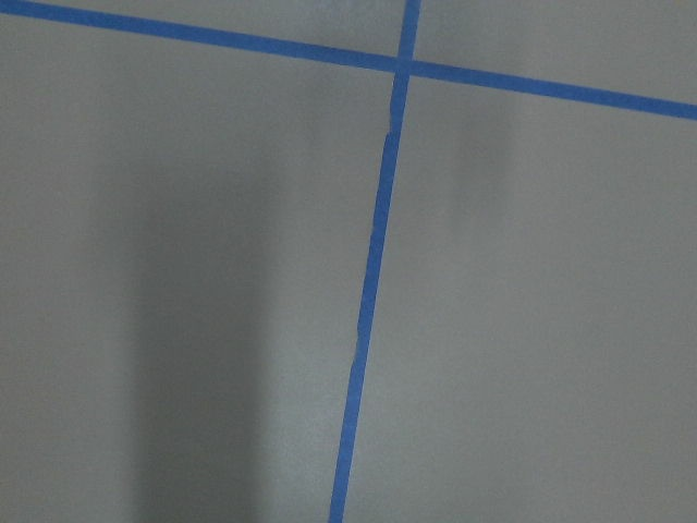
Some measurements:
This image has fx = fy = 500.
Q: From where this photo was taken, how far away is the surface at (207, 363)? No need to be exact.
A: about 35 centimetres
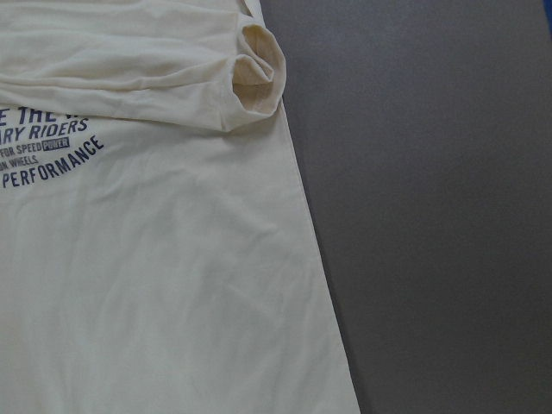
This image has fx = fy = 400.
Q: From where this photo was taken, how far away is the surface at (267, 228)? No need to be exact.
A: about 26 centimetres
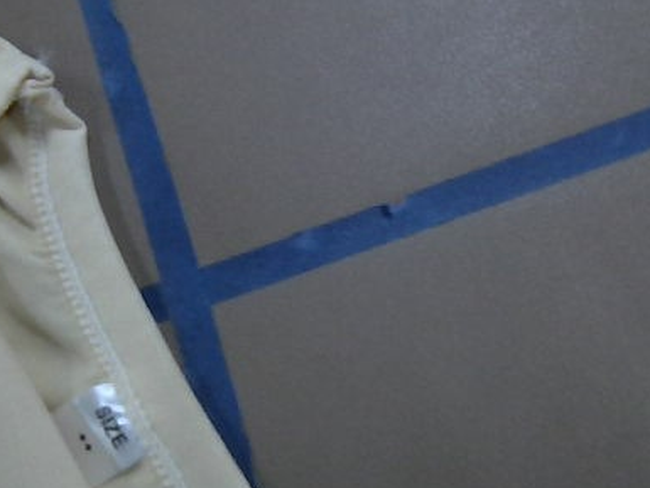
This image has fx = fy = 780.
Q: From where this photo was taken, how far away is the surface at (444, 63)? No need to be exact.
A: about 20 centimetres
